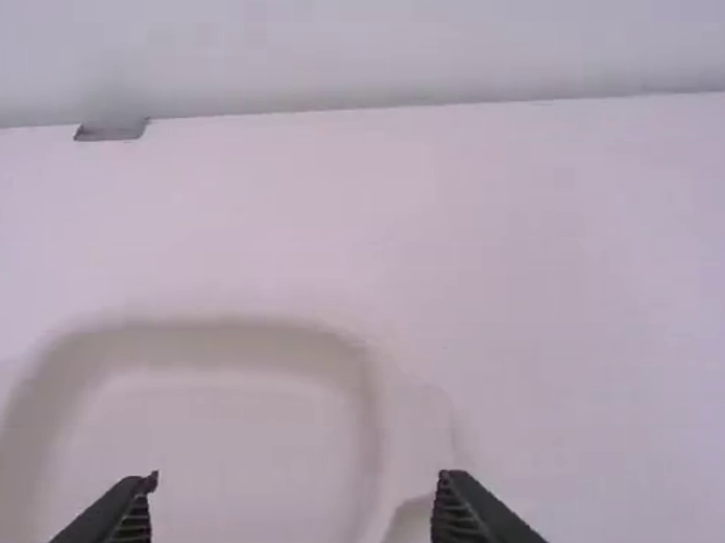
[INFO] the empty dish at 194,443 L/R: left
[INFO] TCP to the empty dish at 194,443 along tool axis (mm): 169
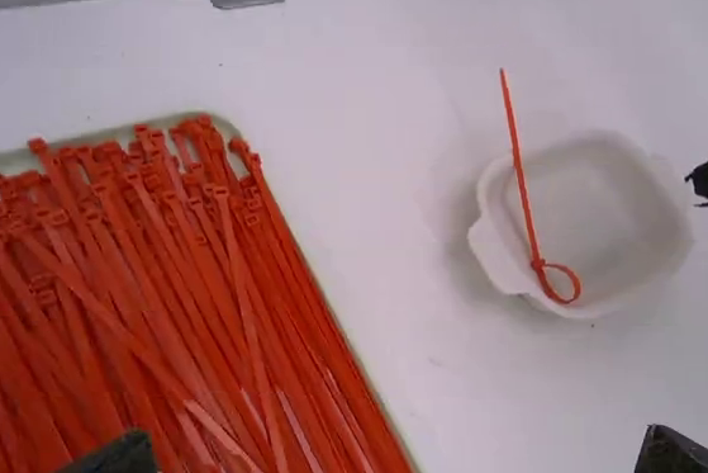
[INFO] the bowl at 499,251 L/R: right
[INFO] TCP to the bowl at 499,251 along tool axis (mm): 252
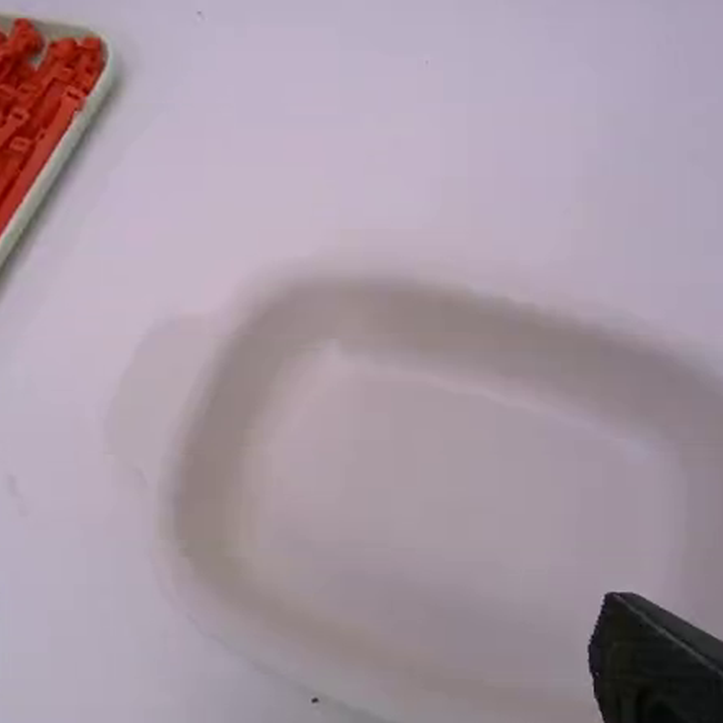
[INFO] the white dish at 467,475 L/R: right
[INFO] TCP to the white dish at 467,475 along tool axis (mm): 133
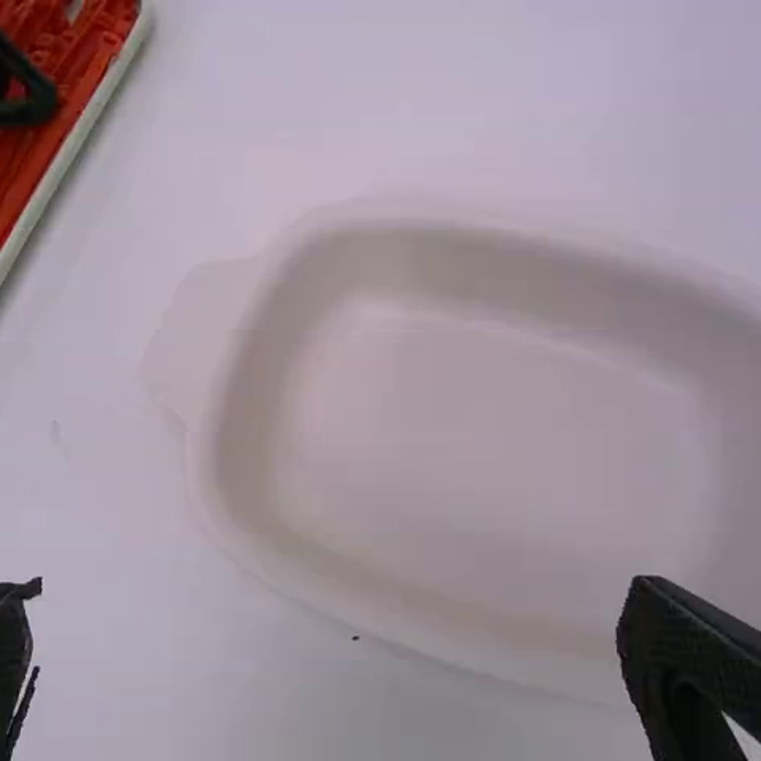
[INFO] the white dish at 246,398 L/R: left
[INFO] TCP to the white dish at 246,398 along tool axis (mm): 125
